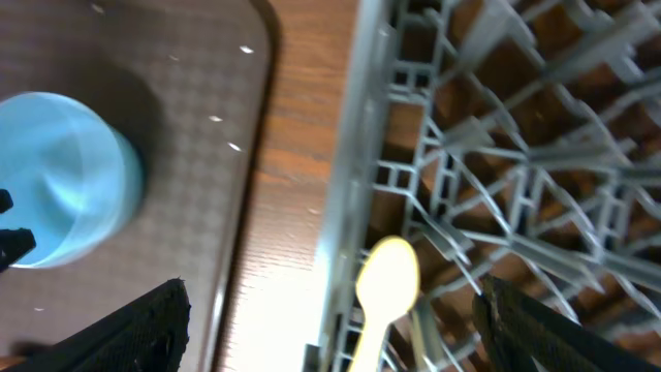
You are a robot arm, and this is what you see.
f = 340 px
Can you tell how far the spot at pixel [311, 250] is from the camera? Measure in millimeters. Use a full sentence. Along the camera's viewing axis, the spot at pixel [311, 250] is 248 mm out.
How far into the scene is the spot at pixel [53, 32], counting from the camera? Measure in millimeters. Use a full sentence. The spot at pixel [53, 32] has a depth from the camera of 279 mm.
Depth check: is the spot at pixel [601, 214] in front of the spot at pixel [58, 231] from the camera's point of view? yes
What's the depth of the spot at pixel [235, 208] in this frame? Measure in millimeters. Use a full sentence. The z-distance from the camera to the spot at pixel [235, 208] is 254 mm.
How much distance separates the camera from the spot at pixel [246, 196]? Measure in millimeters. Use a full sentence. Judging by eye, the spot at pixel [246, 196] is 256 mm from the camera.
